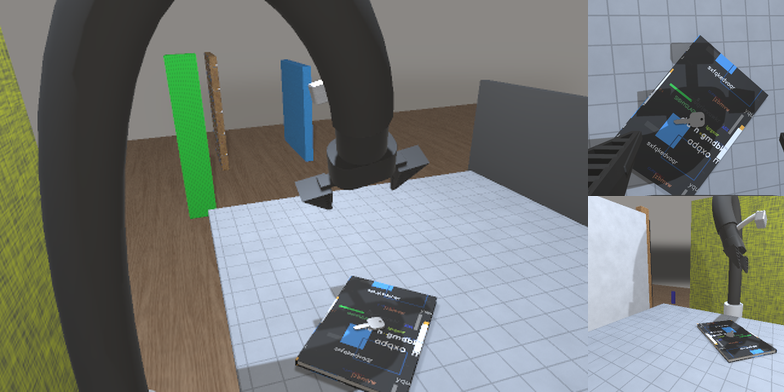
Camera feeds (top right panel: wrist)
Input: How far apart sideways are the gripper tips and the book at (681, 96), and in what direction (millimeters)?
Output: left 42 mm
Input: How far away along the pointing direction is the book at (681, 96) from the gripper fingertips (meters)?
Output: around 0.17 m
